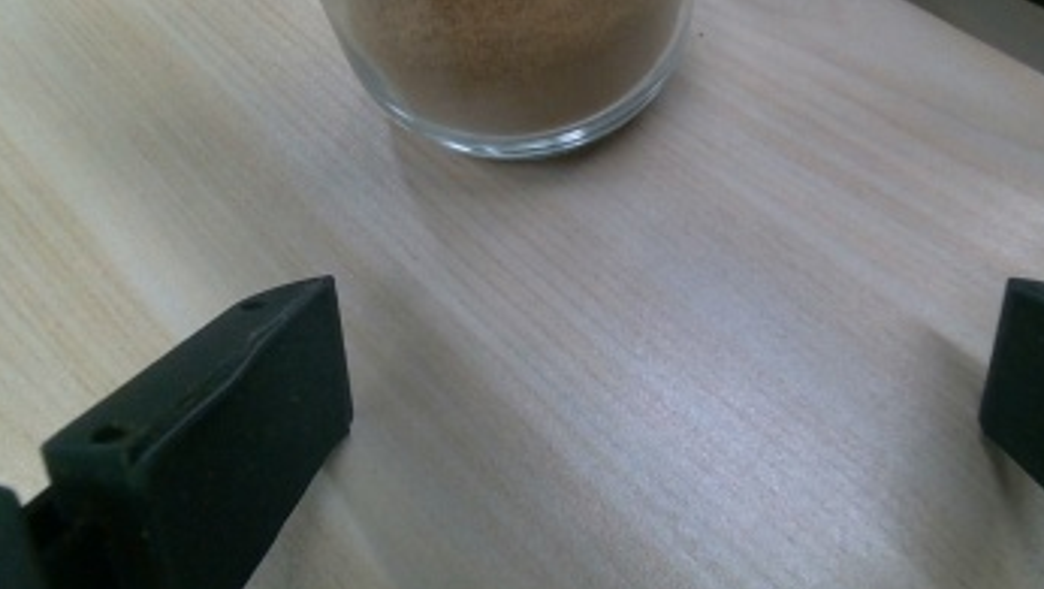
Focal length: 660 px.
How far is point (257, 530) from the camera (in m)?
0.075
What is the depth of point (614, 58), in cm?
13.7
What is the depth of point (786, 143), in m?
0.162
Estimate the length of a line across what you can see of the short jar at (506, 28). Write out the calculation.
Actual size: about 7.6 cm
Edge pixels: (336, 28), (686, 28)
Apparent size = 686 - 336 = 350 px
